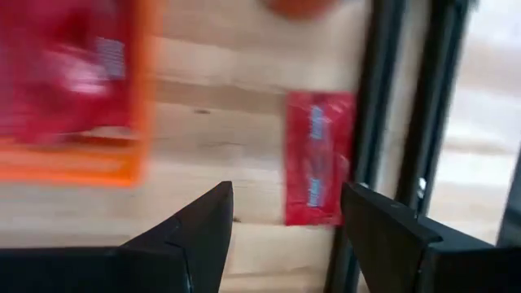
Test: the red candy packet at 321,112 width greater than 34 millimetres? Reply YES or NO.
YES
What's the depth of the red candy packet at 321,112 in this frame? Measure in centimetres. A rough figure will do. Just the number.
21
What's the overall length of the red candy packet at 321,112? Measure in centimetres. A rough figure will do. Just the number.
11
